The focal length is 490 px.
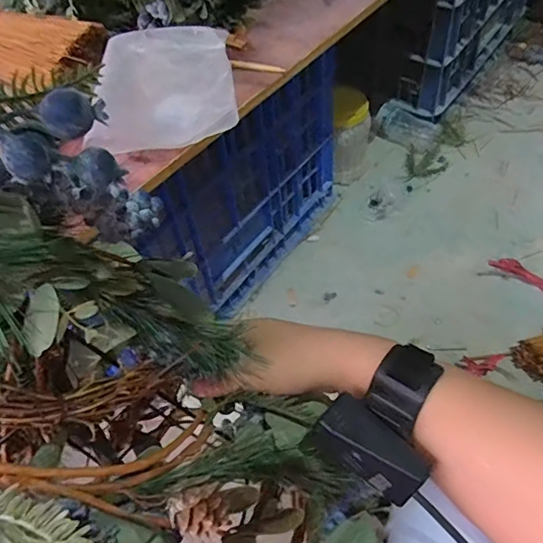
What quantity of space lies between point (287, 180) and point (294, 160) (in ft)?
0.126

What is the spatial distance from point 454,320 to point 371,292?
6.18 inches

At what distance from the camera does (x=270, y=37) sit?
66.4cm

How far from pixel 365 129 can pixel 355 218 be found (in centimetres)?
19.3

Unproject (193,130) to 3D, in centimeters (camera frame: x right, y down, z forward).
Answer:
(-7.8, -14.1, 49.4)

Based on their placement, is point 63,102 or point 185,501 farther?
point 185,501

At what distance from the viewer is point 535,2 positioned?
5.626ft

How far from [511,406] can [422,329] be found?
0.572m

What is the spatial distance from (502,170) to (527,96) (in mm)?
359

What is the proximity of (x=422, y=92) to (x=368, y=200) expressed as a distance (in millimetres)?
354

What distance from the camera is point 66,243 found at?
0.724ft

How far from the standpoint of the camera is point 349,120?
3.358 feet

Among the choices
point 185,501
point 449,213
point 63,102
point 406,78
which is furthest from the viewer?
point 406,78

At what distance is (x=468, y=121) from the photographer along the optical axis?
1.273 metres

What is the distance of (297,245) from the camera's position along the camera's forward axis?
3.326 feet

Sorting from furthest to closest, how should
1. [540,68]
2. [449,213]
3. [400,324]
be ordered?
[540,68], [449,213], [400,324]

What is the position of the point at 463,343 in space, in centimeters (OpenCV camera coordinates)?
(32.9, 12.3, 84.4)

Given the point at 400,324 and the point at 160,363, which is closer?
the point at 160,363

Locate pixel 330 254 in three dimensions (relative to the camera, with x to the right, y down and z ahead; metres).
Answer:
(0.120, -0.035, 0.994)

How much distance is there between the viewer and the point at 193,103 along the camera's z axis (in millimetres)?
516

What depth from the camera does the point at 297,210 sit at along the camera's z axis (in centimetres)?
101.0

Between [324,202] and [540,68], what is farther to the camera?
[540,68]

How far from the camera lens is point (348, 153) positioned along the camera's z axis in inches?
42.30
